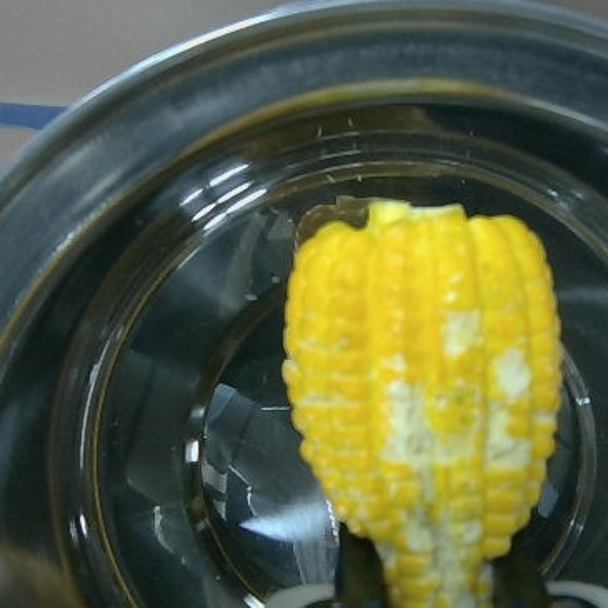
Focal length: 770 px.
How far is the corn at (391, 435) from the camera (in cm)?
13.6
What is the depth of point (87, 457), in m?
0.209
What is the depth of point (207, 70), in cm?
15.9
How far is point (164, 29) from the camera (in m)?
0.286
